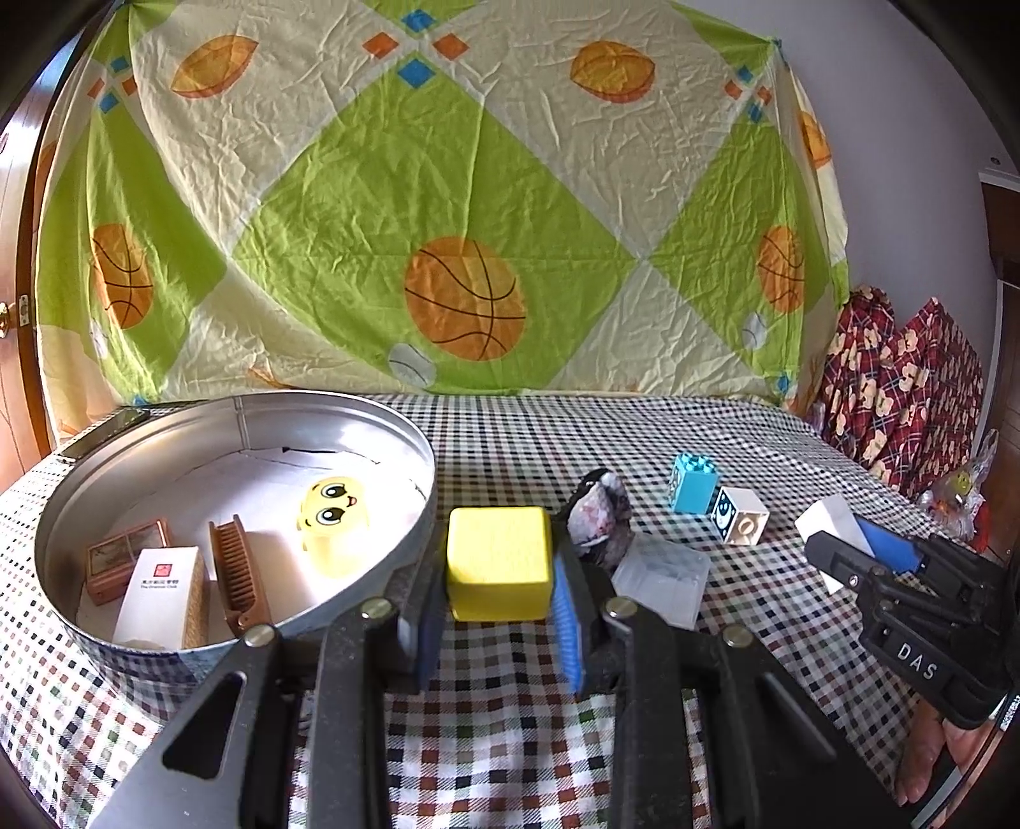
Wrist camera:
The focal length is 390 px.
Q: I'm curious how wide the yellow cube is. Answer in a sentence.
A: The yellow cube is roughly 0.028 m across.
